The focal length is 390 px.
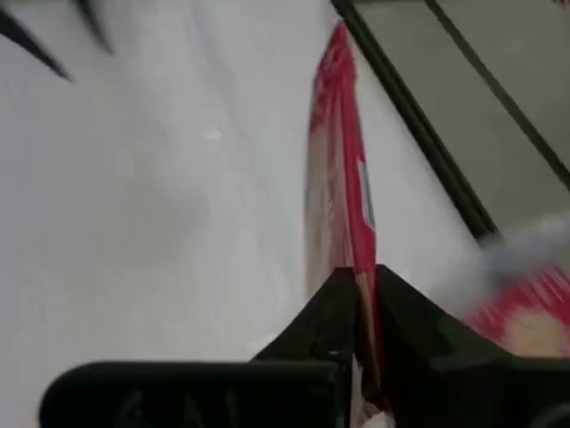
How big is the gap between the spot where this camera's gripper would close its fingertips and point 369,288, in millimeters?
19

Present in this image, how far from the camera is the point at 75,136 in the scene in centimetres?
47.1

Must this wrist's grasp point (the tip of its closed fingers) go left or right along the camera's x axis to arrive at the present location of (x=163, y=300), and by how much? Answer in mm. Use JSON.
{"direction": "left", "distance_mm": 135}

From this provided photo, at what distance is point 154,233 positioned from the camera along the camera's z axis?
41.2 cm

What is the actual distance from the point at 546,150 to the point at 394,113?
1403mm

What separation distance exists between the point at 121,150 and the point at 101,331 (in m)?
0.209

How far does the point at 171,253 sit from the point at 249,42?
1.128ft

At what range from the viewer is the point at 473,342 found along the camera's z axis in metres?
0.061

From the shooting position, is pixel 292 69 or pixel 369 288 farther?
pixel 292 69

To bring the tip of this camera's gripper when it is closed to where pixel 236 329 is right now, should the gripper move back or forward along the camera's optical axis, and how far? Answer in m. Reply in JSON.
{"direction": "forward", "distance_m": 0.257}

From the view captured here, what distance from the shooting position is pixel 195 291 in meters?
0.382

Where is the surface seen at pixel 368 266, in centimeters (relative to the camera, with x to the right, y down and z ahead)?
(2.1, 1.3, 9.5)

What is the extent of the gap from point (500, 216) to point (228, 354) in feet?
4.256

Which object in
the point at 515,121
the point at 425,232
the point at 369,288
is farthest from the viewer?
the point at 515,121

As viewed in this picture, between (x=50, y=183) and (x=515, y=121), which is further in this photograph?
(x=515, y=121)

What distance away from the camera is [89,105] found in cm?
49.6

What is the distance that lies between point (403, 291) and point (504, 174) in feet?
5.305

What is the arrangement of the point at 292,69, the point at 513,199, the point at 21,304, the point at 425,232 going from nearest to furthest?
the point at 21,304 < the point at 425,232 < the point at 292,69 < the point at 513,199

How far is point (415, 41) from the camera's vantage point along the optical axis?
1853 millimetres

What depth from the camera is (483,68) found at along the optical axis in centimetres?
177.7

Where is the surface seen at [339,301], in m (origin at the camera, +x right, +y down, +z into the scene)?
(0.012, 0.019, 0.081)

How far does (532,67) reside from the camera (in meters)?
1.792

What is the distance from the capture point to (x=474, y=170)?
1449 millimetres

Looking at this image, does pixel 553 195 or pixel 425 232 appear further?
pixel 553 195

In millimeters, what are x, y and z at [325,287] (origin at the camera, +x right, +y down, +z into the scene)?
(10, 17, 89)

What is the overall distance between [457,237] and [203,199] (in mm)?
288

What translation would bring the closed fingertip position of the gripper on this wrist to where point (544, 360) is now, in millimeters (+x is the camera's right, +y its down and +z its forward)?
(5, -5, -74)
